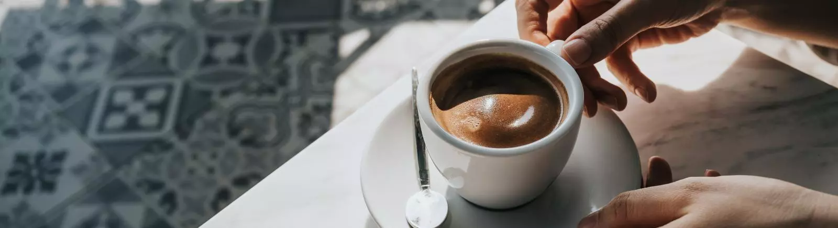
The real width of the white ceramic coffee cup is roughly 0.08 m.
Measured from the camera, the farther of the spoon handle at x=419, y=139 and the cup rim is the spoon handle.
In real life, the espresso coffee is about 0.08 m long.
